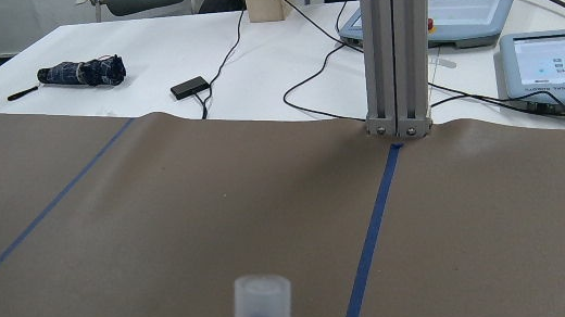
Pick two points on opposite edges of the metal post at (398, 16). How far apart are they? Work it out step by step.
Real size ≈ 6.3 cm
Endpoints: (361, 18), (427, 16)
Size in pixels = √((427 − 361)² + (18 − 16)²) = 66 px
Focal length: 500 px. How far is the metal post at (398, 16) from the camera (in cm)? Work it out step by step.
Depth = focal length × real size / size in pixels = 500 × 6.3 / 66 = 47.7 cm
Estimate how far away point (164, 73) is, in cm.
116.4
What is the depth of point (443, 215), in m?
0.475
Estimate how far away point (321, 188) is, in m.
0.548
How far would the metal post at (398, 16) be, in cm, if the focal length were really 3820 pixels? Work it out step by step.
Depth = focal length × real size / size in pixels = 3820 × 6.3 / 66 = 364.6 cm
